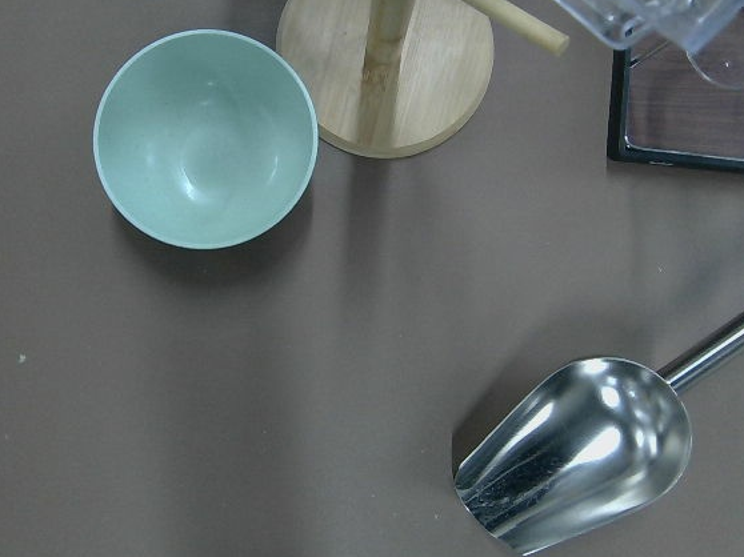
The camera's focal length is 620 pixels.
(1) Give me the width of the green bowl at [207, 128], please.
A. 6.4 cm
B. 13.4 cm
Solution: B
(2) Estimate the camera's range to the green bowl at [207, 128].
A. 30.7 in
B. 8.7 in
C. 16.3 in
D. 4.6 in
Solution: C
